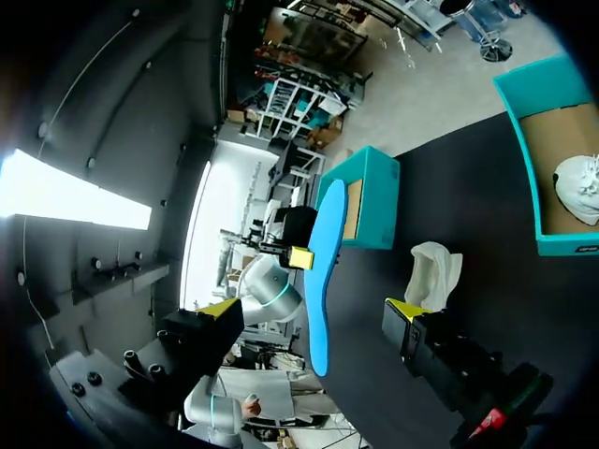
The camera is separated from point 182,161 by 4.03 m.
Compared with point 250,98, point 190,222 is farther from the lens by 1.14 m.
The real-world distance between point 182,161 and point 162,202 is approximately 1.21 m.
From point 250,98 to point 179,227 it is 3.40 m.
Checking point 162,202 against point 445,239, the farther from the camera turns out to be point 162,202.
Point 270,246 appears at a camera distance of 0.32 m.
